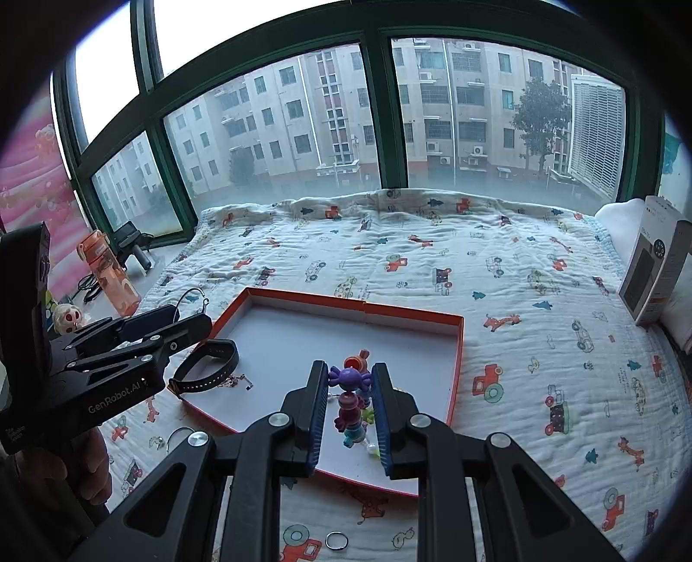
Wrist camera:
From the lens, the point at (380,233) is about 18.8 in away.
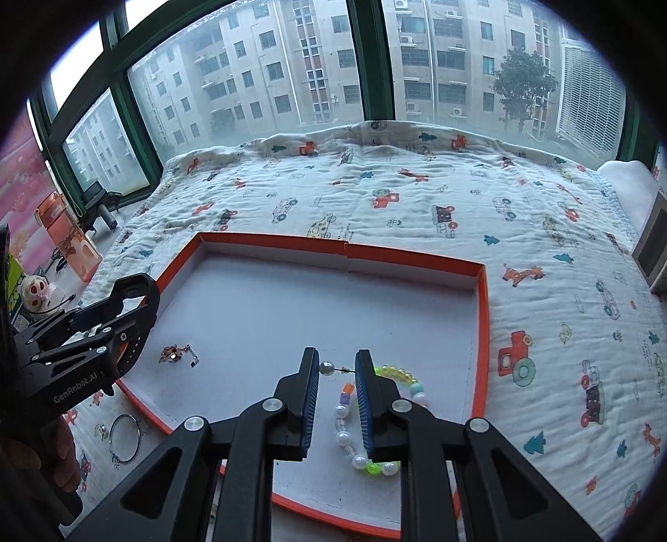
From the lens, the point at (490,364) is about 6.2 in away.
